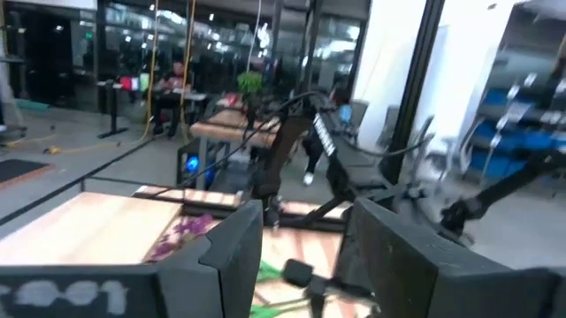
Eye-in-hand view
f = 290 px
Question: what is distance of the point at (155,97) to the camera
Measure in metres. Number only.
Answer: 4.034

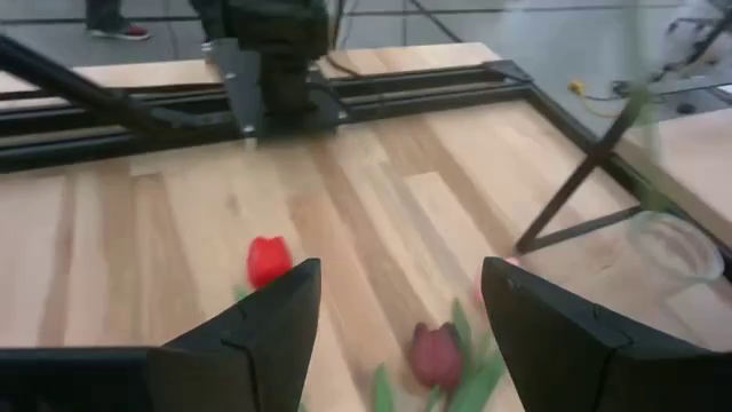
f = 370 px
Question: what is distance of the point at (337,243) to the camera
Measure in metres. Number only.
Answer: 0.340

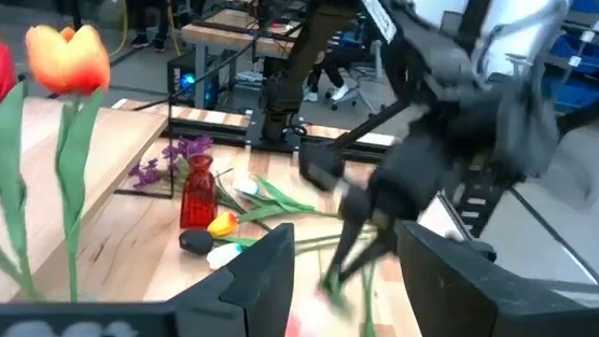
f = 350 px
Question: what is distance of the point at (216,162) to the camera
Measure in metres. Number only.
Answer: 0.726

